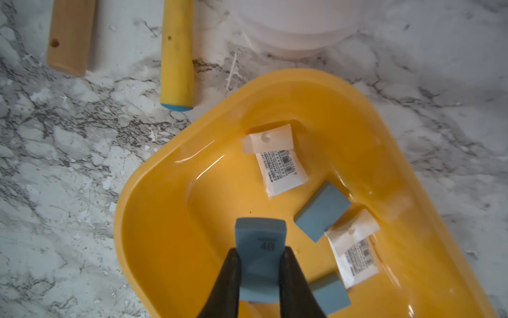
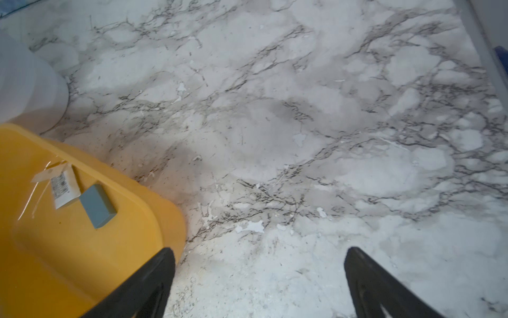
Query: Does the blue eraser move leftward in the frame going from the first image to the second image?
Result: yes
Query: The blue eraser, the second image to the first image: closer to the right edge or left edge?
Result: right edge
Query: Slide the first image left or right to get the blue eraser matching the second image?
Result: left
